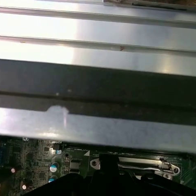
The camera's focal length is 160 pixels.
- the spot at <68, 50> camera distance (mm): 220
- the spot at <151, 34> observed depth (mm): 219
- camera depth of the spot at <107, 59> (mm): 220
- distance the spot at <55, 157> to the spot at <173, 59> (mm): 198
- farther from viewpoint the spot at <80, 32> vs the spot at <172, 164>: spot at <80, 32>
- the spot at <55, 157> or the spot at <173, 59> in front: spot at <55, 157>
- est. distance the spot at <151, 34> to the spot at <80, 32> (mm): 96
